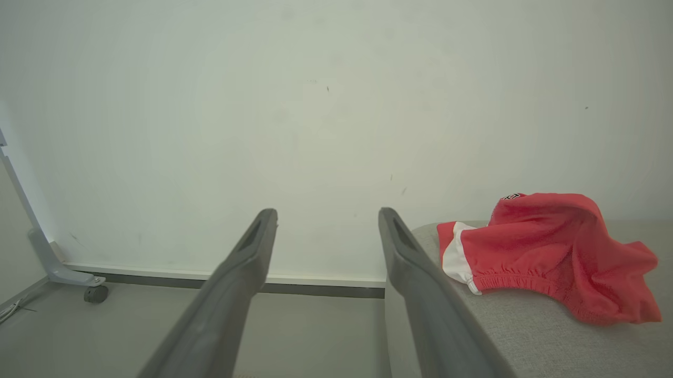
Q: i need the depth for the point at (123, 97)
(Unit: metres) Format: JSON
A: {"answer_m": 0.620}
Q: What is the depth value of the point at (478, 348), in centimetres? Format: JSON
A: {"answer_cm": 5.6}
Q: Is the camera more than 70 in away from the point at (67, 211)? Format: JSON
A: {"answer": false}
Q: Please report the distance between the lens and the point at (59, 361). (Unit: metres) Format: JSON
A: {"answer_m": 0.604}
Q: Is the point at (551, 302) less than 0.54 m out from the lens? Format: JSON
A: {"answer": true}
